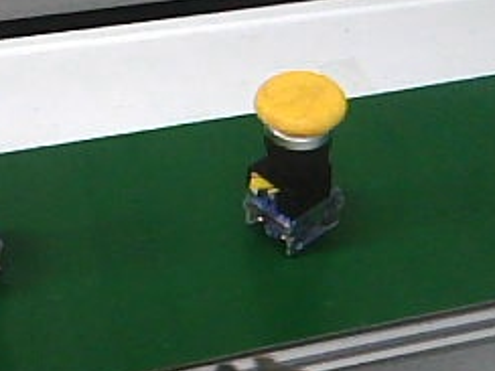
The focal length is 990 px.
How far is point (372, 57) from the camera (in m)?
0.66
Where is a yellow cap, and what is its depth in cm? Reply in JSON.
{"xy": [297, 102], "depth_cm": 40.8}
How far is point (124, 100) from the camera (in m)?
0.63
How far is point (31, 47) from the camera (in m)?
0.67
